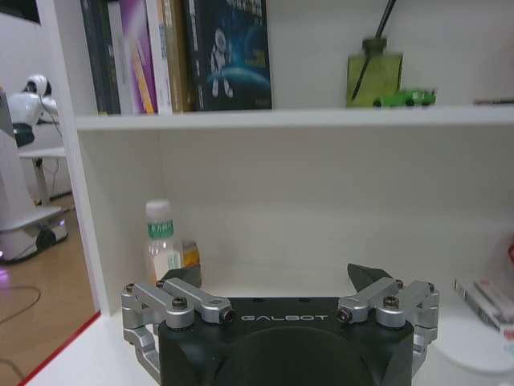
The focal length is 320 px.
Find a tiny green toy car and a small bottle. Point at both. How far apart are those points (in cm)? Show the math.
Tiny green toy car: at (409, 98), depth ≈ 39.8 cm
Small bottle: at (163, 247), depth ≈ 52.1 cm
Offset in the image plane ≈ 40.6 cm
Depth offset = 52.1 - 39.8 = 12.3 cm
Distance = √(offset in the image plane² + depth offset²) = √(40.6² + 12.3²) = 42.4 cm
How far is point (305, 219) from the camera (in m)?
0.681
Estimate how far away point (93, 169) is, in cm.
50.6
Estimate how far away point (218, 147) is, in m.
0.680
